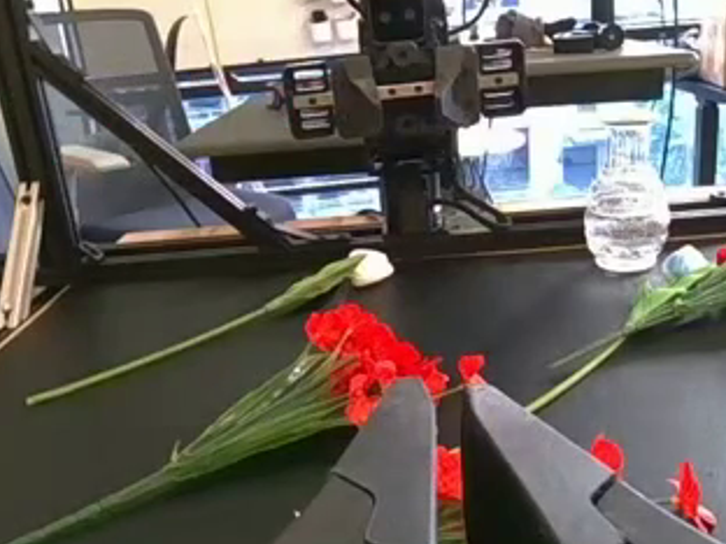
Query: The spot at (678,389) vs the spot at (196,87), which is nearer the lens?
Result: The spot at (678,389)
Query: Depth of the spot at (259,282) from the viewer? Roughly is fine.
Result: ~73 cm
Query: Which is at a greater distance from the camera, the spot at (224,142) or the spot at (122,66)?
Result: The spot at (122,66)
Query: What's the camera depth reading for the spot at (229,340)? Roughly is fine.
Result: ~61 cm
Query: how far away is the spot at (587,375) from the camera in this shot
Roughly is fine.
Result: ~49 cm
